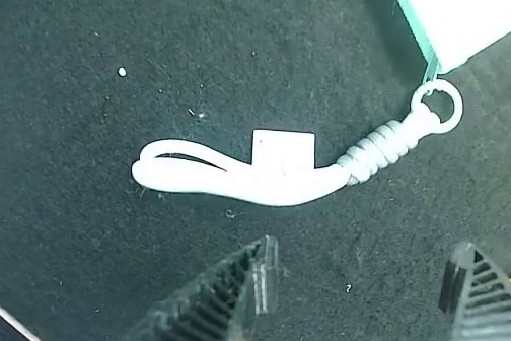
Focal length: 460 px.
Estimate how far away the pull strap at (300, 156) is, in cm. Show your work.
Real size ≈ 15.2 cm
Endpoints: (152, 189), (459, 121)
Size in pixels = sqrt((459 - 152)^2 + (189 - 121)^2) = 314 px
Distance = focal length * real size / size in pixels = 460 * 15.2 / 314 = 22.3 cm
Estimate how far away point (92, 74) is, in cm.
21.0
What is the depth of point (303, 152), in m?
0.221
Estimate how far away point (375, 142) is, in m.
0.221
